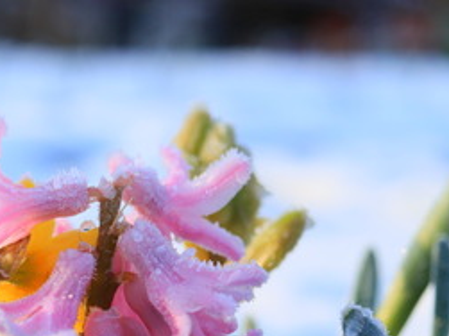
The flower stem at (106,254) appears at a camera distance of 36.0 centimeters.
